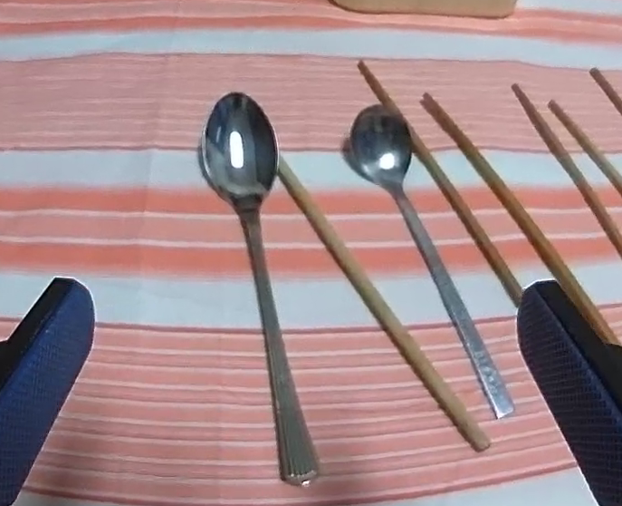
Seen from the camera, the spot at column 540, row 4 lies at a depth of 41.9 centimeters.
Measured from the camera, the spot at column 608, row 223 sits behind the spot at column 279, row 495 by 8.4 centimeters.
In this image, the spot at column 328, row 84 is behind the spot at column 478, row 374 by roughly 9.4 centimeters.
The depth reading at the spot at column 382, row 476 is 22.4 centimeters.
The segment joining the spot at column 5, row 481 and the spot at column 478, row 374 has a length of 21.7 centimeters.
